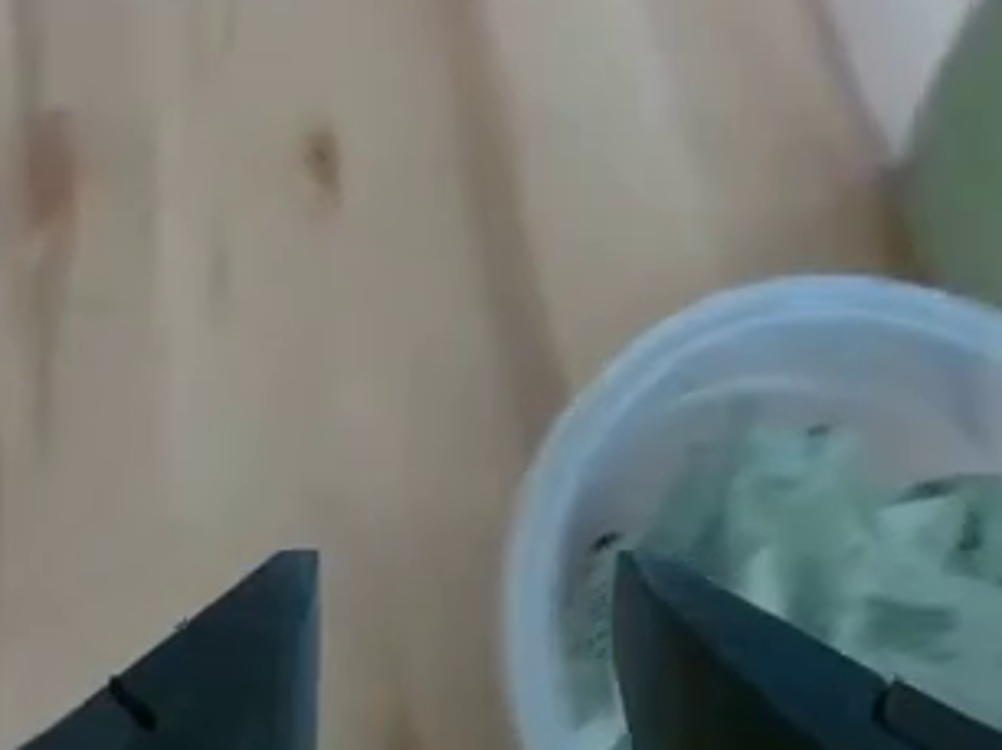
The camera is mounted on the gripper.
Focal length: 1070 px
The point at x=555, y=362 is zero centimetres above the table.
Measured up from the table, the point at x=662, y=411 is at eight centimetres.
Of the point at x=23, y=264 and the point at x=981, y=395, the point at x=981, y=395 is higher.
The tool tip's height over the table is twelve centimetres.
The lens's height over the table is twenty-three centimetres.
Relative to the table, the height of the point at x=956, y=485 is eight centimetres.
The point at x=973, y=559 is eight centimetres above the table.
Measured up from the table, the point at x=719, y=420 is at eight centimetres.
